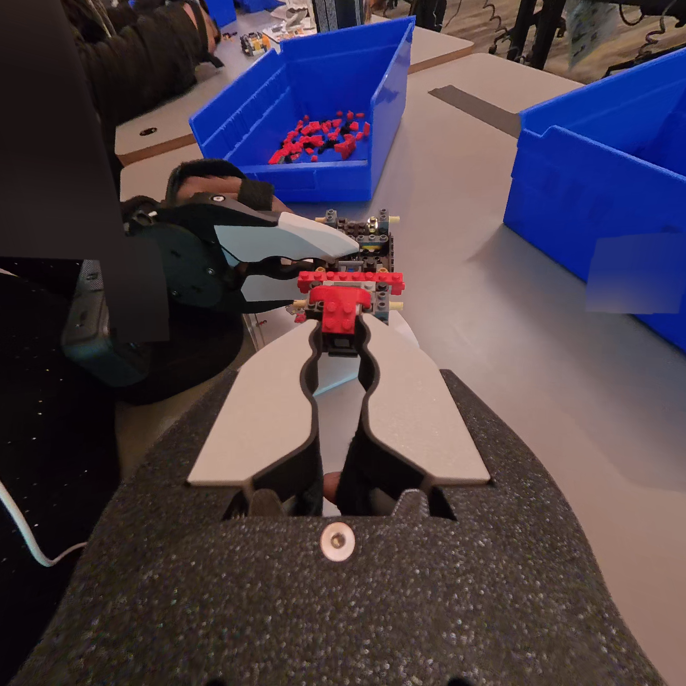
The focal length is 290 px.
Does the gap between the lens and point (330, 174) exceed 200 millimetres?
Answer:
yes
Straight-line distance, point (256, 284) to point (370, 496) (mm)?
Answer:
They're about 165 millimetres apart.
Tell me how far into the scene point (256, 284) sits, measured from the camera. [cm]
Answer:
That's 21.3 centimetres.
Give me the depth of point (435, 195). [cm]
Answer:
The depth is 35.9 centimetres.
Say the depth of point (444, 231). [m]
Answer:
Estimated at 0.321 metres.
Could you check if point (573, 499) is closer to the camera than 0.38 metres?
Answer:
yes
